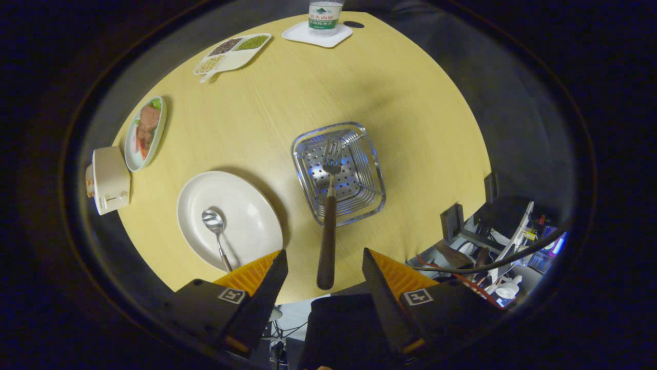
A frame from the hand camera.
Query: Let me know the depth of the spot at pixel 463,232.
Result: 102.7 centimeters
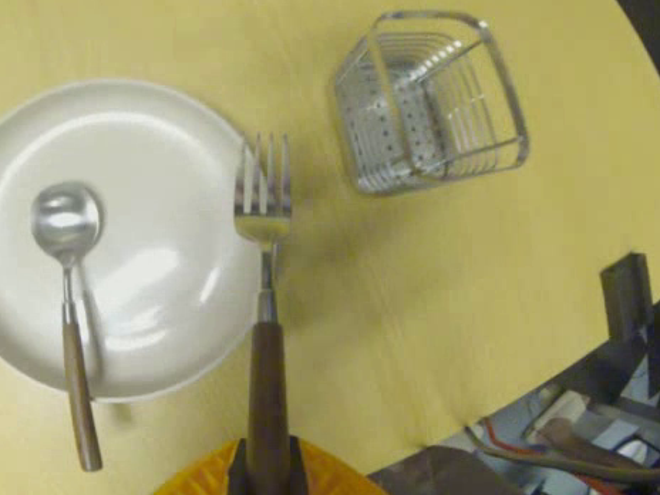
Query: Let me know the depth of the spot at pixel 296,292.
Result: 29.4 centimeters
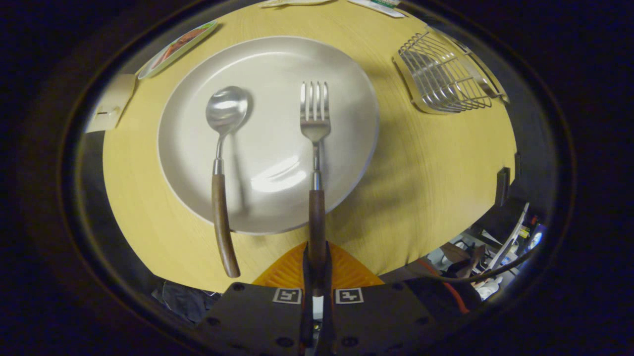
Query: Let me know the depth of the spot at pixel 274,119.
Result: 13.1 centimeters
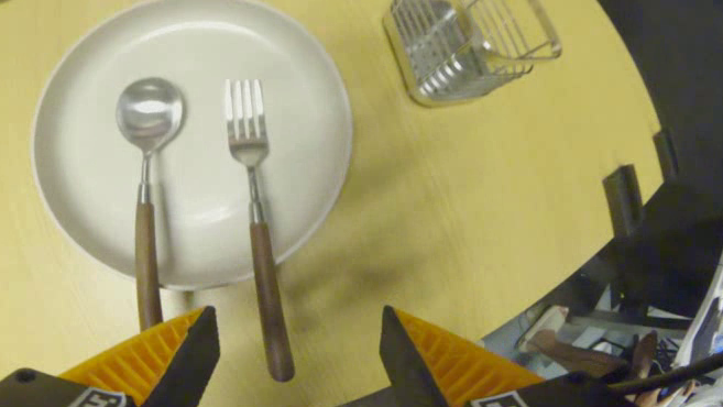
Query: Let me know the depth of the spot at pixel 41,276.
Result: 17.1 centimeters
